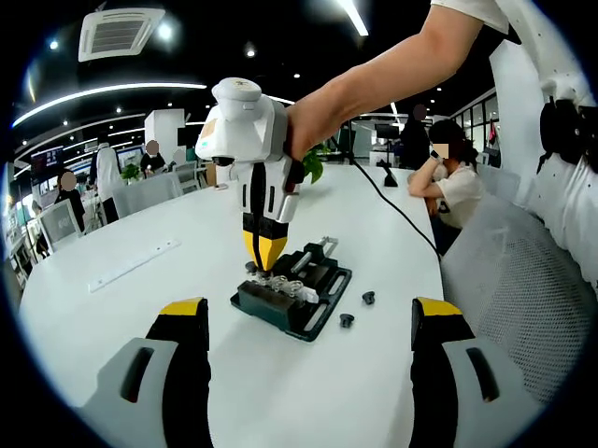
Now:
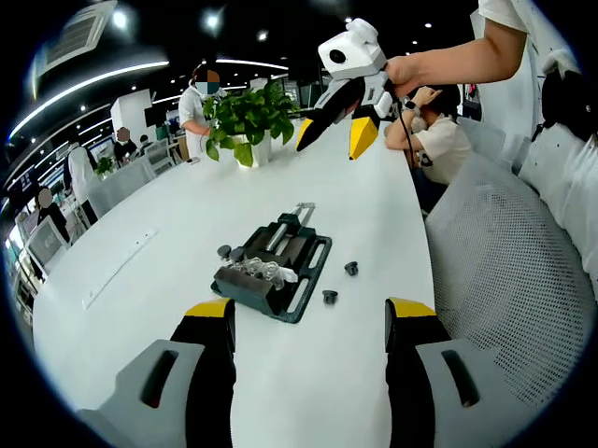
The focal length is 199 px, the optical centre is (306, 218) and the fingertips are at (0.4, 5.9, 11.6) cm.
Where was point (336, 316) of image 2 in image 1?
[352, 338]
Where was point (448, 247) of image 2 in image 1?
[462, 286]
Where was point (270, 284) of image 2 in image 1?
[292, 300]
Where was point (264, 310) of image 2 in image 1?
[282, 325]
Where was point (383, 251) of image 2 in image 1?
[398, 285]
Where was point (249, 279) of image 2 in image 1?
[272, 294]
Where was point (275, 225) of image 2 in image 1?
[300, 253]
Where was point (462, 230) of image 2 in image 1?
[475, 268]
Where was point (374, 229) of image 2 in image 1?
[391, 266]
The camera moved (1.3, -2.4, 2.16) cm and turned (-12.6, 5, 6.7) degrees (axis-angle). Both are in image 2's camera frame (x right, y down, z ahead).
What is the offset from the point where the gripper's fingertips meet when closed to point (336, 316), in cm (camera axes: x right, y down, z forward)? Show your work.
In image 1: (352, 338)
Lens distortion: too large to triangulate
Depth by eye: about 20.7 cm
Right of the camera: about 3.5 cm
Down from the camera: about 11.2 cm
Offset = (right, down, depth) - fingertips = (3.5, 11.2, 20.7) - (0.4, 5.9, 11.6) = (3.1, 5.3, 9.1) cm
Would closing now pinch that exact spot? no
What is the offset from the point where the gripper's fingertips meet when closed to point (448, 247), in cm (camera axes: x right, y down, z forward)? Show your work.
In image 1: (462, 286)
Lens distortion: too large to triangulate
Depth by eye: about 24.7 cm
Right of the camera: about 22.1 cm
Down from the camera: about 4.5 cm
Offset = (right, down, depth) - fingertips = (22.1, 4.5, 24.7) - (0.4, 5.9, 11.6) = (21.7, -1.4, 13.1) cm
Would closing now pinch that exact spot? no
